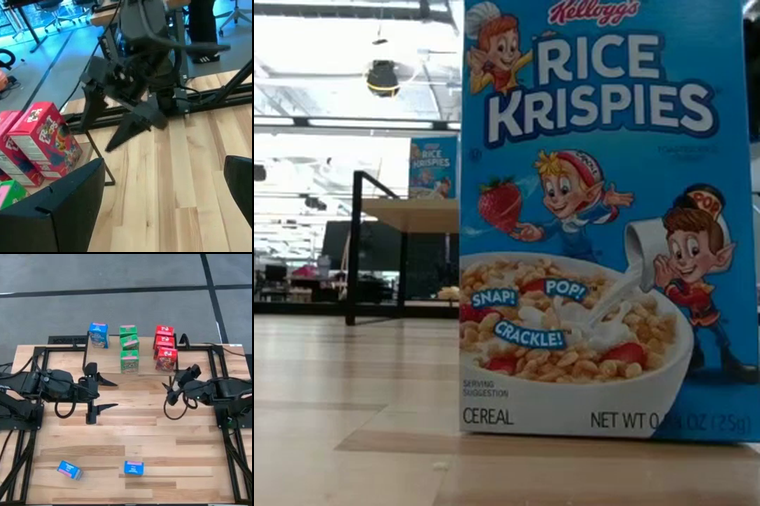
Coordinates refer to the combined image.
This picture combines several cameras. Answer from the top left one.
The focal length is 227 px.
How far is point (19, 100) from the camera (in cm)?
281.7
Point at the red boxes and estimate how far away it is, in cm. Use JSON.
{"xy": [22, 143], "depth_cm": 33.2}
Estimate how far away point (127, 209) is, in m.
0.499
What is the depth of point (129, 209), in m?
0.498
